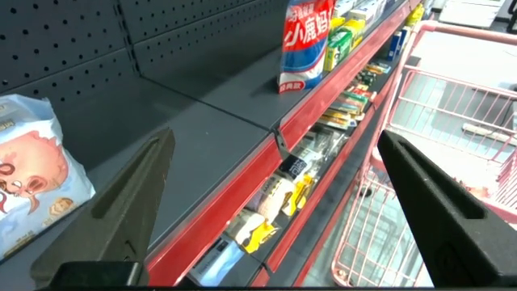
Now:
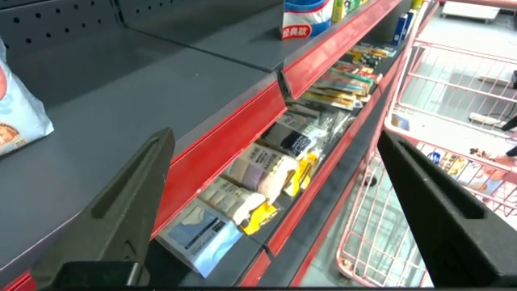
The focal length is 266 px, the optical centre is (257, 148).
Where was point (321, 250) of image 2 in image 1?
[317, 259]
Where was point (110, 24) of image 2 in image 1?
[127, 73]
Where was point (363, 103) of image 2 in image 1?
[358, 122]
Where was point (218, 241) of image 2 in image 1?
[222, 260]
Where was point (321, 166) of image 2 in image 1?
[317, 185]
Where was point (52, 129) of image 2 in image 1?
[94, 192]
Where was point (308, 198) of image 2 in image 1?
[304, 216]
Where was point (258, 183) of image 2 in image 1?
[258, 205]
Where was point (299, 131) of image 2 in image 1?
[296, 155]
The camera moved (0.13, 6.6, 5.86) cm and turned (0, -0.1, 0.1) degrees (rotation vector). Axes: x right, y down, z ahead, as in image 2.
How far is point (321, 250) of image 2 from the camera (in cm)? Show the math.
Match in image 1: (317, 259)
Lens distortion: small
Corrected for the turn = (317, 259) rotated by (0, 0.1, -0.1) degrees = (318, 259)
Disparity in y = 259 - 250 = 9 px, too small to triangulate
Depth ≈ 109.3 cm
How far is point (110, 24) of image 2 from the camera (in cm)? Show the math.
Match in image 1: (127, 73)
Lens distortion: small
Corrected for the turn = (127, 73) rotated by (0, 0.1, -0.1) degrees = (127, 73)
Disparity in y = 73 - 24 = 49 px
Pixels from centre = 73 - 148 = -75 px
Depth = (focal length * move down - pixels from centre * move ahead) / disparity = (266 * 6.6 - (-75) * 5.86) / 49 = (1755.6 - (-439.5)) / 49 = 2195.1 / 49 = 44.8 cm
